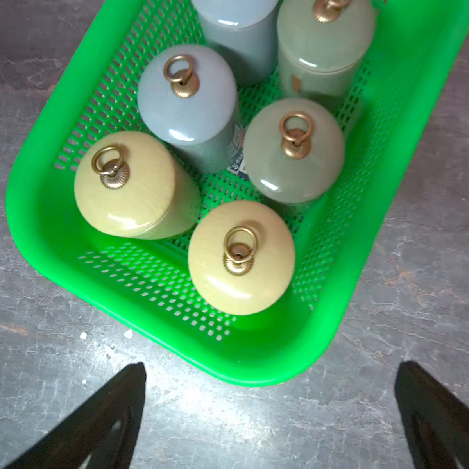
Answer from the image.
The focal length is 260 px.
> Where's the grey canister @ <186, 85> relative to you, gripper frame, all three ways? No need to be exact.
Left by 6 cm, up by 9 cm, forward by 16 cm.
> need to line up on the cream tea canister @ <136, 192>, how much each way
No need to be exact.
Left by 10 cm, up by 2 cm.
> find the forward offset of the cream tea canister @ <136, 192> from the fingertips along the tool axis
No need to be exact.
12 cm.
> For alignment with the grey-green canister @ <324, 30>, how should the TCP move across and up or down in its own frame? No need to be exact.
Right by 4 cm, up by 13 cm.
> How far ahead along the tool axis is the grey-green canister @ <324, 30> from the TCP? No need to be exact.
19 cm.
